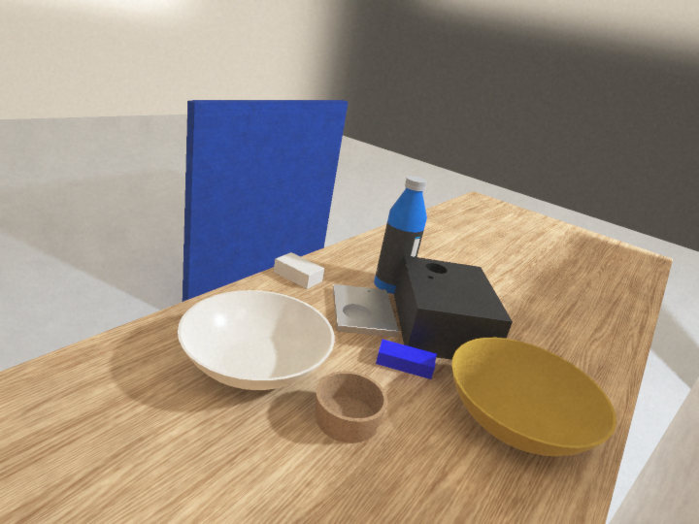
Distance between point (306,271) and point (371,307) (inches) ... 4.4
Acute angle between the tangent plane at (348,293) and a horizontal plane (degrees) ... 0
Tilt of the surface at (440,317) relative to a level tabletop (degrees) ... 90
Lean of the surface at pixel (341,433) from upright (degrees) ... 9
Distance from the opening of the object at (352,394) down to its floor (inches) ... 1.1
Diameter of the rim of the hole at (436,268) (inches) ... 1.2
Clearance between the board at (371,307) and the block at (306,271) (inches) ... 1.0
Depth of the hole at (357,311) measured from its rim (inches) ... 0.3
